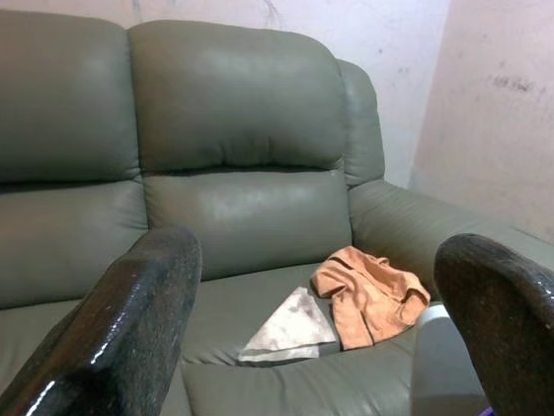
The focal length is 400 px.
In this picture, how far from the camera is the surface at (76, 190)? Its depth is about 87.4 cm.
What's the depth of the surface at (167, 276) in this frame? About 7.6 cm from the camera.
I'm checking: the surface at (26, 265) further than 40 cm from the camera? Yep
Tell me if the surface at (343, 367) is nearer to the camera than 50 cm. Nope
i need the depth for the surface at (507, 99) I'd estimate 123.4 cm.
